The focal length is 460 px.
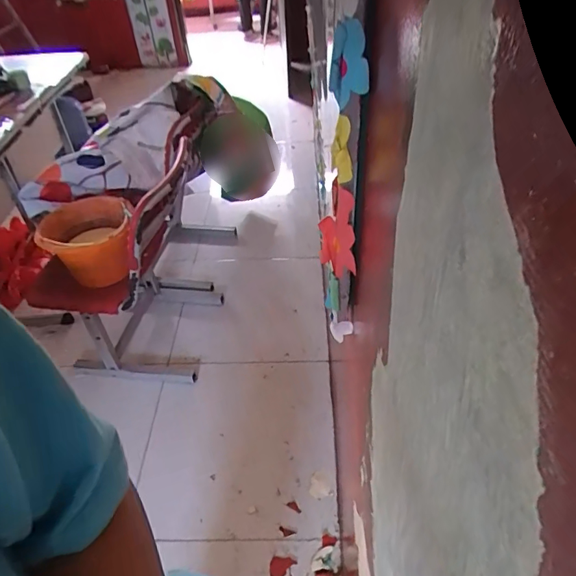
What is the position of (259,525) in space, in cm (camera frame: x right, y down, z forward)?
(-8.1, 66.3, 127.1)

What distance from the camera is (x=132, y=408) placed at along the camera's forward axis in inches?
59.48

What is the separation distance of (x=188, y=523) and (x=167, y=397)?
43.2 cm

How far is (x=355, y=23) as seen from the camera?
0.47m

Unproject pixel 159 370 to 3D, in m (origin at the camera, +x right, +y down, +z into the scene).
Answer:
(-0.464, 0.296, 1.641)

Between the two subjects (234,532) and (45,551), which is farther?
(234,532)

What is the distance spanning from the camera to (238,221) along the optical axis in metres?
2.65

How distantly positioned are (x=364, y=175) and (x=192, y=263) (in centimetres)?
162.9

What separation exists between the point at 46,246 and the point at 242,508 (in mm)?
915

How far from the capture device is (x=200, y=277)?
2.09m

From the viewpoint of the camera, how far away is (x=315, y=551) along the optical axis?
1.21 metres

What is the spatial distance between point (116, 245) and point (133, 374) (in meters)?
0.60

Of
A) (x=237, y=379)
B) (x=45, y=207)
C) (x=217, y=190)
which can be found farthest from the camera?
(x=217, y=190)

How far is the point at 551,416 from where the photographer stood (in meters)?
0.14

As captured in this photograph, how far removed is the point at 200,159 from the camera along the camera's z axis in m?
1.87

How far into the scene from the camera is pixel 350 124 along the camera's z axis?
0.55 m

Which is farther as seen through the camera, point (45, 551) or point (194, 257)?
point (194, 257)

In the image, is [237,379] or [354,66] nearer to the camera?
[354,66]

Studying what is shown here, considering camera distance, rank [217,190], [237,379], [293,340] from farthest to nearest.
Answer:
[217,190] > [293,340] > [237,379]

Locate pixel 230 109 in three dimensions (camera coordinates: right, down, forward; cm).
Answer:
(-23.9, -74.5, 190.0)

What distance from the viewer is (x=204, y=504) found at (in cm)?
131.6

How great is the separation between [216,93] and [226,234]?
717 mm

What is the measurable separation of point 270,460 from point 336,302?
82.4cm
